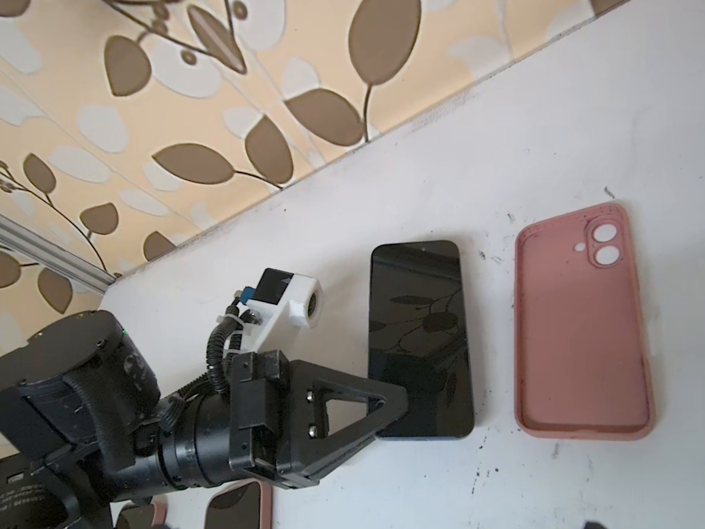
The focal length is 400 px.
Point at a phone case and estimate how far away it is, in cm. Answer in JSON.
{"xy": [584, 395], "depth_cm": 24.0}
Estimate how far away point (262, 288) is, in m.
0.30
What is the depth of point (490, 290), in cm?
31.3
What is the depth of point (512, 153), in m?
0.36
